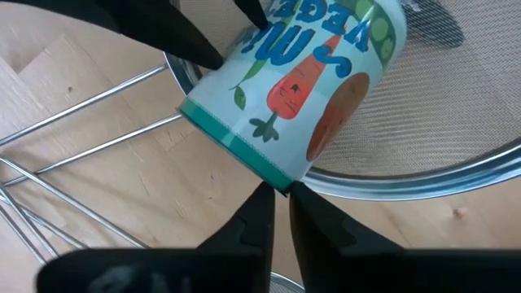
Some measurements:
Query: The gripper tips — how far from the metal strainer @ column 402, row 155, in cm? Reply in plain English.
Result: Measured at the fingertips, my distance to the metal strainer @ column 402, row 155 is 9.1cm.
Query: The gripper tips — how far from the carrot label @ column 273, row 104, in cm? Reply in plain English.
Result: Measured at the fingertips, my distance to the carrot label @ column 273, row 104 is 3.8cm.
